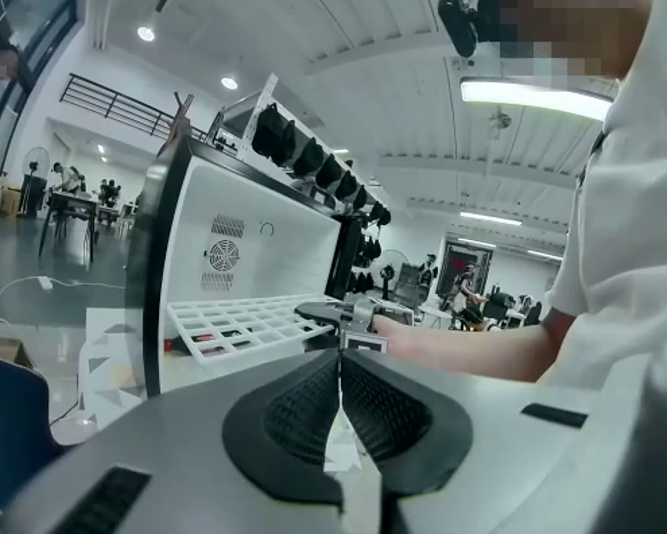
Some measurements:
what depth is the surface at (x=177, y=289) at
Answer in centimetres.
40.0 cm
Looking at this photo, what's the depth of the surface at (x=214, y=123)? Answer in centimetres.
107.6 cm
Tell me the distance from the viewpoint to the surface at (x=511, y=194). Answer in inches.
107.4 in
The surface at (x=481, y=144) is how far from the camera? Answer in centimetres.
191.9 cm
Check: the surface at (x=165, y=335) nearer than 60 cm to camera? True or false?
true
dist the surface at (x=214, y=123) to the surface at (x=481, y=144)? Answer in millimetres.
2811 mm
